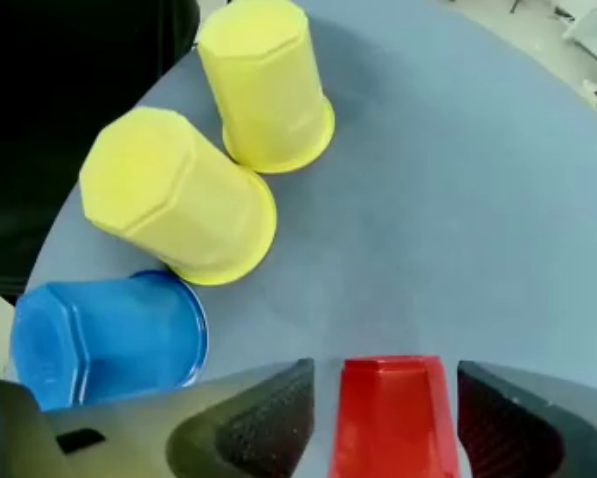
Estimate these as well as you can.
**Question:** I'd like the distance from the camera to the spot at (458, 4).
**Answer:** Roughly 117.8 cm from the viewpoint.

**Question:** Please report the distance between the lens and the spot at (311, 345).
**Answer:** It's 14.5 cm away.

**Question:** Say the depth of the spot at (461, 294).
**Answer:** The camera is 13.6 cm from the spot at (461, 294).

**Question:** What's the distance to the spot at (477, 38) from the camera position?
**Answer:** The depth is 17.9 cm.

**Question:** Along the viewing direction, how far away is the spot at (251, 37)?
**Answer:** The spot at (251, 37) sits about 9.7 cm away.

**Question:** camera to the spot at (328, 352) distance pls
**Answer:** Maybe 14.3 cm.

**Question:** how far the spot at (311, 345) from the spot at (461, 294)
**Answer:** Around 9.6 cm.

